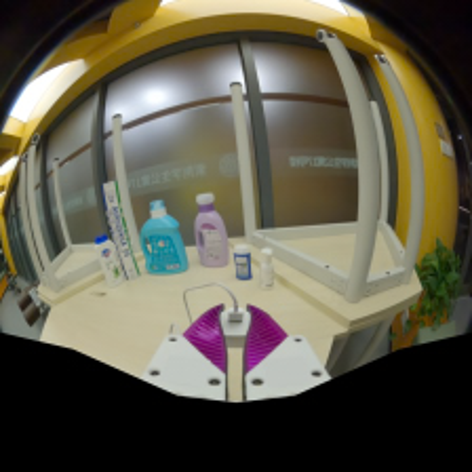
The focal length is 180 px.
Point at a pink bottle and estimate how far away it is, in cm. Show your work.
Position in the image: (211, 230)
Edge pixels: (206, 194), (214, 267)
Span in the image = √((214 − 206)² + (267 − 194)²) = 73 px
Actual span ≈ 27.3 cm
Depth = focal length × actual span ÷ span in the image = 180 × 27.3 ÷ 73 = 67.3 cm
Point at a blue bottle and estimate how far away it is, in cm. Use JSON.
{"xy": [161, 243], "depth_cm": 63.6}
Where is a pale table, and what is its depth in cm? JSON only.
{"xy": [317, 291], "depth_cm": 44.8}
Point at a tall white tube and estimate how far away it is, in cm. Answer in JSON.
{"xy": [116, 220], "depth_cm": 56.7}
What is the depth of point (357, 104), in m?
0.226
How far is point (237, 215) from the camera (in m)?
0.990
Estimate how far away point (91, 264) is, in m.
0.645
